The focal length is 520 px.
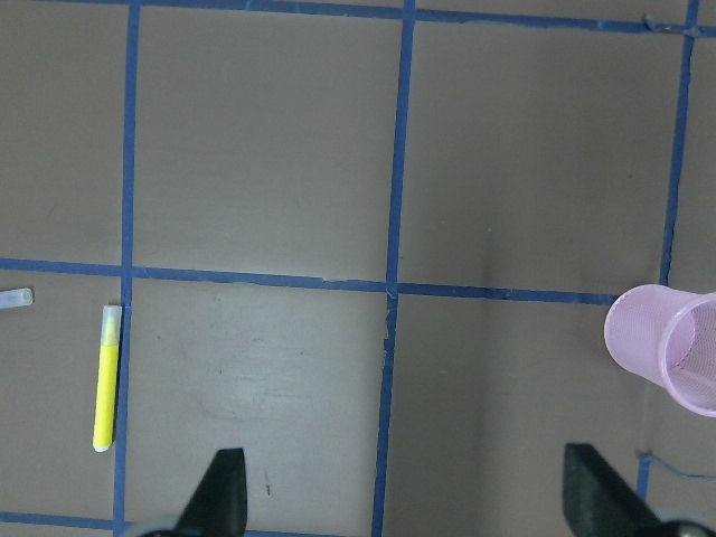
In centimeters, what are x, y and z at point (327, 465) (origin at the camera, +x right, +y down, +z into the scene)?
(-3.1, 17.9, 47.6)

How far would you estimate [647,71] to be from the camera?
1.477 ft

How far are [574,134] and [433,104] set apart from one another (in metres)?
0.126

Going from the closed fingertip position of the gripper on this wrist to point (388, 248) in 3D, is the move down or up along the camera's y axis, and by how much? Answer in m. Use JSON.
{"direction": "up", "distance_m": 0.077}

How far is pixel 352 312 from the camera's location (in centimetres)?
46.6

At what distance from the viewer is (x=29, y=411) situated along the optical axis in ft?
1.557

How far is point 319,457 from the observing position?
18.71 inches

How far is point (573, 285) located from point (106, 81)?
450 millimetres

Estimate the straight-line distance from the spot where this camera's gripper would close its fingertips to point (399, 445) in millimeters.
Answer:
331

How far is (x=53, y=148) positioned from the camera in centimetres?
45.9

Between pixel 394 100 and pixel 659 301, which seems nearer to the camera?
pixel 659 301

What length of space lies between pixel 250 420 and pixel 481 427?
211 mm

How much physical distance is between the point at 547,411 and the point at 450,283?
146mm

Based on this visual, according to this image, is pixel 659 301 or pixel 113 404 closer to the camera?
pixel 659 301

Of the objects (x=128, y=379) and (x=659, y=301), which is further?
(x=128, y=379)

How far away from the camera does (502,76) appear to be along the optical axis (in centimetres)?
45.2

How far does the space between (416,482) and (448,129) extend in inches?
12.62

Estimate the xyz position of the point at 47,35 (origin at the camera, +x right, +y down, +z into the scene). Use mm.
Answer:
(-275, -207, 453)

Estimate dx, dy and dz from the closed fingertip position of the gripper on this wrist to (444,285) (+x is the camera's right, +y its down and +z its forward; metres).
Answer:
(0.062, -0.044, 0.304)

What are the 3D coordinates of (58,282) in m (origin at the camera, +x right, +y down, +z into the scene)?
(-0.272, 0.011, 0.467)

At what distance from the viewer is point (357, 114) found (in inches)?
17.92

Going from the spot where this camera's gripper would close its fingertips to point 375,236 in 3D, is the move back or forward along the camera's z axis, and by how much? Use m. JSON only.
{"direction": "forward", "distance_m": 0.302}

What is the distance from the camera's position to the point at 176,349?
47.0 centimetres

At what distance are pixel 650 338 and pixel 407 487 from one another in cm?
24.5

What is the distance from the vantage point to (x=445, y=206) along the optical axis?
1.507ft
